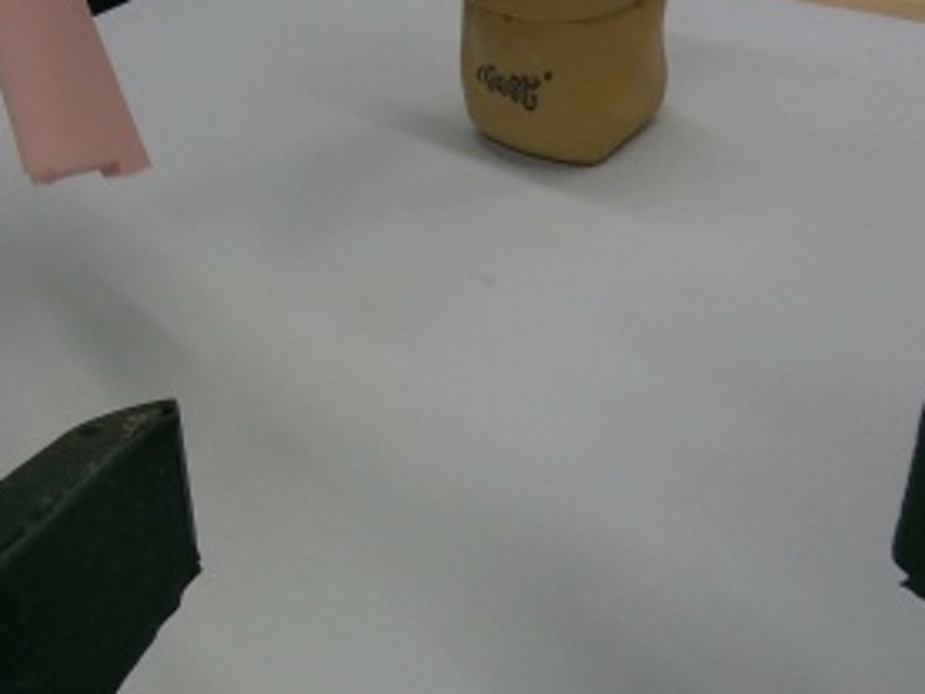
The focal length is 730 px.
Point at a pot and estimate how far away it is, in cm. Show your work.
Position in the image: (569, 75)
Edges: (462, 71), (666, 71)
Apparent span = 666 - 462 = 204 px
Physical span ≈ 8.0 cm
Distance = focal length * physical span / apparent span = 730 * 8.0 / 204 = 28.6 cm
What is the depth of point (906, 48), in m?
0.317
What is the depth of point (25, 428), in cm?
24.0
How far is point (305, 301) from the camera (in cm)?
26.1
